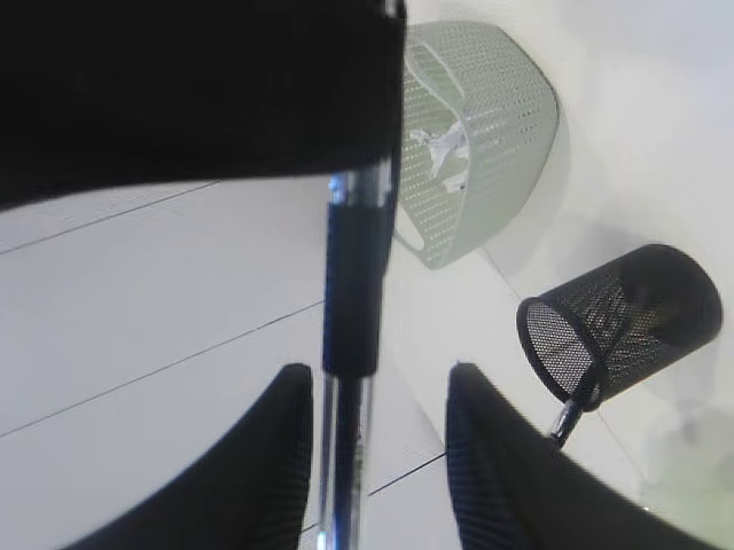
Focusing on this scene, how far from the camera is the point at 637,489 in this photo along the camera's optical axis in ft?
1.742

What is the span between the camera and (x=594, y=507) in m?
0.070

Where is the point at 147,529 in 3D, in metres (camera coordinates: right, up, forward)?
(-0.025, -0.031, 0.065)

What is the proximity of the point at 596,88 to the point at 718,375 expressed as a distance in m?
0.212

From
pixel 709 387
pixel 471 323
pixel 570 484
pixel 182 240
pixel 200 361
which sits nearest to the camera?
pixel 570 484

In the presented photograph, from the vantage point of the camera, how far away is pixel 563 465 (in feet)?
0.265

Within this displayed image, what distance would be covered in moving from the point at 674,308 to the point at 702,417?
0.380ft

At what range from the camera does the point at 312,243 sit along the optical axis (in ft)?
4.202

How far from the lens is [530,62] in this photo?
17.17 inches

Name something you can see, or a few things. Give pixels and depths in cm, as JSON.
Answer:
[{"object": "pale green basket", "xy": [482, 116], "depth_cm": 39.6}, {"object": "pen holder", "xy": [624, 316], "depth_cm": 35.2}]

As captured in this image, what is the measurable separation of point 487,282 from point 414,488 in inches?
20.96

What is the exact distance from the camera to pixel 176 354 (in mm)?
1123

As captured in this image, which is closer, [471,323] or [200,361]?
[471,323]

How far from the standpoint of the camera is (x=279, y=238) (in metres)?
1.280

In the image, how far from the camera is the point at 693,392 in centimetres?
41.5

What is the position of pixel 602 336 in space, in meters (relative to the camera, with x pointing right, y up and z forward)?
(0.143, -0.048, 0.344)

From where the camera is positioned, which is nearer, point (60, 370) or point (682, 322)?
point (682, 322)

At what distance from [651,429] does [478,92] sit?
31.4 cm
